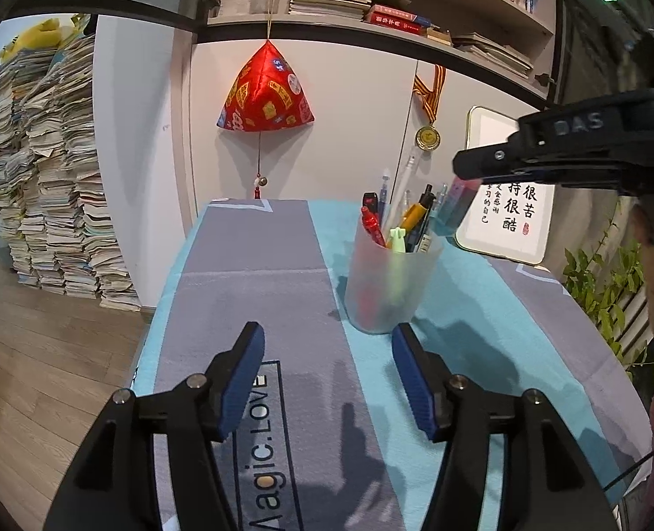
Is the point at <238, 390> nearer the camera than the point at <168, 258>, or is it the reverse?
the point at <238, 390>

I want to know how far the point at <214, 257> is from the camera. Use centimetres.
30.4 centimeters

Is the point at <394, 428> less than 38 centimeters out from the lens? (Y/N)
Y

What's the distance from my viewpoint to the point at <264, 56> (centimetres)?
39.9 centimeters

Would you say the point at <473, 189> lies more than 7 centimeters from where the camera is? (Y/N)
Y

